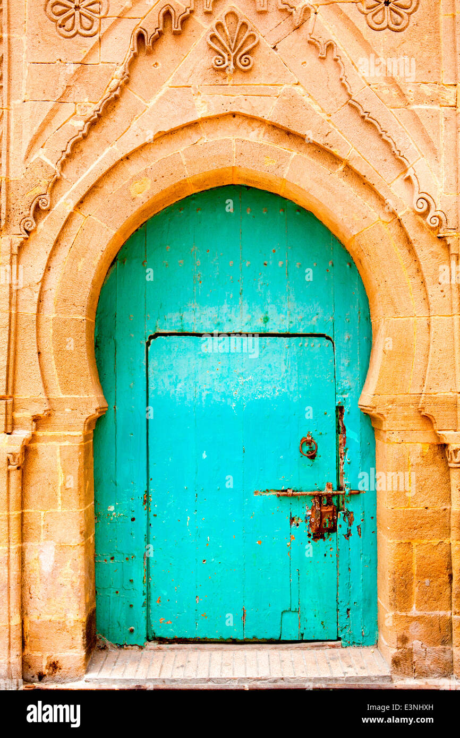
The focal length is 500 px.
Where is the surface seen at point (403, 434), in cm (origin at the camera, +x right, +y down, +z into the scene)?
(110, 41, 313)

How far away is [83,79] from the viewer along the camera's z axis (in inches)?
121

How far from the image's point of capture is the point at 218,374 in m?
3.43

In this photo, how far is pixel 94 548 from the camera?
3.38 meters

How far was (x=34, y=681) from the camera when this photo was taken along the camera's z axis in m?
3.05

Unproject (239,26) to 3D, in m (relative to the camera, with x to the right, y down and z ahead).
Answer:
(0.06, -2.11, 3.05)

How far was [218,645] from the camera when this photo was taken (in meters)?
3.37

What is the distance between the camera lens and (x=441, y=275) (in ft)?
10.1

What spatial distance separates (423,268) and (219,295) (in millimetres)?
1330

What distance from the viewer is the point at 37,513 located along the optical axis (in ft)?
10.2

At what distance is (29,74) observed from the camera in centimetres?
307

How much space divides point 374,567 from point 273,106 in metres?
3.09

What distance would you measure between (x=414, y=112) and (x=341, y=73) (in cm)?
51

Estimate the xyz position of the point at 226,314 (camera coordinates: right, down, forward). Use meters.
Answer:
(-0.02, -0.38, 3.43)

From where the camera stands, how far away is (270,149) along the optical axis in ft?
10.3

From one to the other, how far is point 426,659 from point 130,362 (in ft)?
8.78

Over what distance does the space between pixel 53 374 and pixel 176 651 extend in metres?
2.03

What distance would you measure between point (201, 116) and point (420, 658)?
3.63 meters
